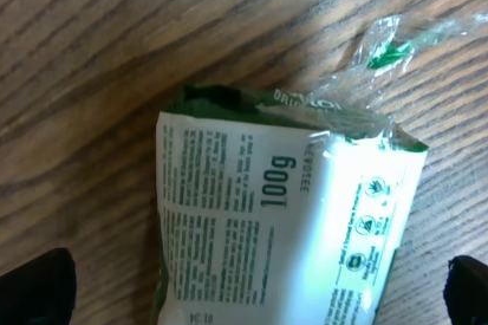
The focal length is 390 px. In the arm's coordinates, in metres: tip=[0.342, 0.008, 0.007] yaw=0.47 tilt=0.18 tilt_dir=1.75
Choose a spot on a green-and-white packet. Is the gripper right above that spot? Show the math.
Green-and-white packet: at (286, 228)
Where the gripper would land: (260, 269)
Offset right in the picture: about 0.004 m
Offset up in the picture: about 0.019 m
Picture right, in the arm's axes = (cos(yaw), sin(yaw)) = (cos(0.47), sin(0.47)) = (0.892, 0.453)
Picture up, in the arm's axes = (-sin(yaw), cos(yaw)) = (-0.453, 0.892)
Move = offset right * picture right + offset up * picture up = 0.004 * (0.892, 0.453) + 0.019 * (-0.453, 0.892) = (-0.005, 0.019) m
New position = tip + move = (0.342, 0.008) + (-0.005, 0.019) = (0.337, 0.027) m
Length of the move = sqrt((-0.005)^2 + 0.019^2) = 0.01965 m
Lined up (within 0.02 m)? 0.01965 < 0.02, so yes
